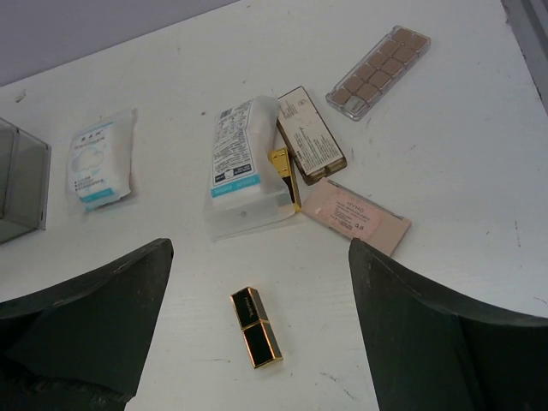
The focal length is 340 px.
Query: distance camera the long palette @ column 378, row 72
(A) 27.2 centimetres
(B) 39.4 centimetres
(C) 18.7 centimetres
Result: B
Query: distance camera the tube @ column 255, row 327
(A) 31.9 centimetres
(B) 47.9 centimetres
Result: A
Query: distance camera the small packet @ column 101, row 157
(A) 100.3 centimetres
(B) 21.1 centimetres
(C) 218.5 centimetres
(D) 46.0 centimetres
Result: D
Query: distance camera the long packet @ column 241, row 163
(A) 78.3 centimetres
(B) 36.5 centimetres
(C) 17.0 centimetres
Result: B
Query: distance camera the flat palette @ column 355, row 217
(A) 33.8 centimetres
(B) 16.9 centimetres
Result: A
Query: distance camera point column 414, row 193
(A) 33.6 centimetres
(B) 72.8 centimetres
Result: A
